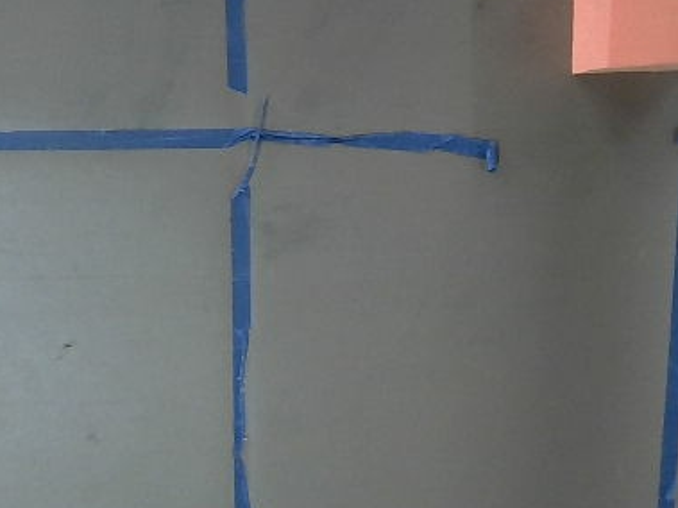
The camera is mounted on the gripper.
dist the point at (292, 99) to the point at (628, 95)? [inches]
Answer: 6.9 in
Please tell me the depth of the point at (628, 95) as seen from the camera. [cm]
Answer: 43.1 cm
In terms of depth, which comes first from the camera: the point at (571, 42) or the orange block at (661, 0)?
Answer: the orange block at (661, 0)
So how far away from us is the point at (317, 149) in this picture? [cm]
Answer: 43.0 cm
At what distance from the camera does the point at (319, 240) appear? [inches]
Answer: 17.2 in
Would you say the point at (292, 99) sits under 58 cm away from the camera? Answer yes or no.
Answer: yes
